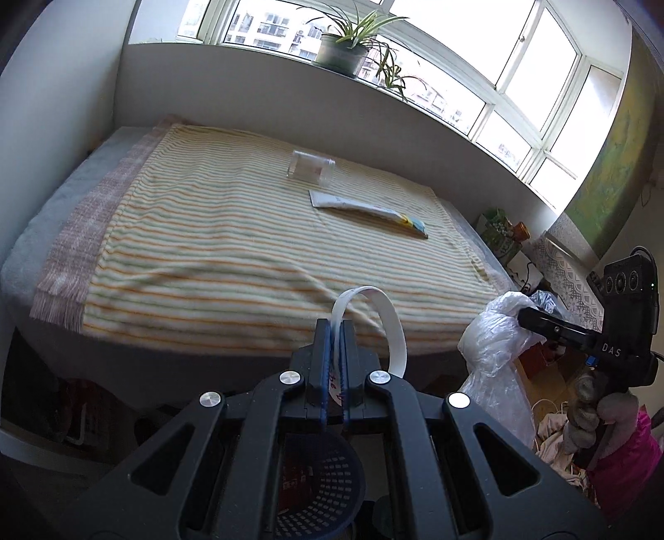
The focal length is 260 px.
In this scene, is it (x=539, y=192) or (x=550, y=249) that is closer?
(x=550, y=249)

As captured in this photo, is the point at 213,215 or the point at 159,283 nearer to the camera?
the point at 159,283

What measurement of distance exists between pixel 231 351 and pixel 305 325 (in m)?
0.06

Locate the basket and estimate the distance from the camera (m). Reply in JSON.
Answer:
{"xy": [328, 482], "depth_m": 0.396}

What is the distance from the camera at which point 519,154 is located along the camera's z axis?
148.6 centimetres

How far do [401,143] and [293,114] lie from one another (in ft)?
0.85

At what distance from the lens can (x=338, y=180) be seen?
420 mm

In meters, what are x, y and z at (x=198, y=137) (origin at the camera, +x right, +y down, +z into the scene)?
(-0.241, -0.225, 0.375)

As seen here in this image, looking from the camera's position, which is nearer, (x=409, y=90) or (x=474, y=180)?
(x=474, y=180)

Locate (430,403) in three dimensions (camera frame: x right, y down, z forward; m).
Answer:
(0.030, 0.043, 0.066)

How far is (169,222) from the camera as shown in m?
0.22

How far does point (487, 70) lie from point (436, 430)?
1.83 metres

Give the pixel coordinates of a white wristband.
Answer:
(376, 305)

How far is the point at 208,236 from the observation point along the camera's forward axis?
0.23 meters

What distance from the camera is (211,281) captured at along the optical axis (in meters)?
0.19

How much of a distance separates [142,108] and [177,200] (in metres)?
0.36

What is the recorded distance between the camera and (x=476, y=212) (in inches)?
29.88

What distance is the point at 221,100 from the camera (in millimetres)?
400

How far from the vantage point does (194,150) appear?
1.106ft
